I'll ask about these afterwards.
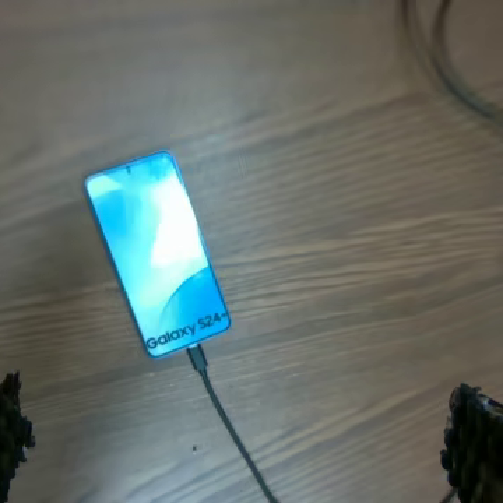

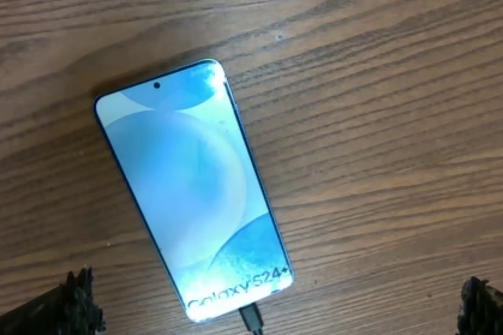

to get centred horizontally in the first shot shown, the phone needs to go right.
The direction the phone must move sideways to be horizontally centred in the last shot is right.
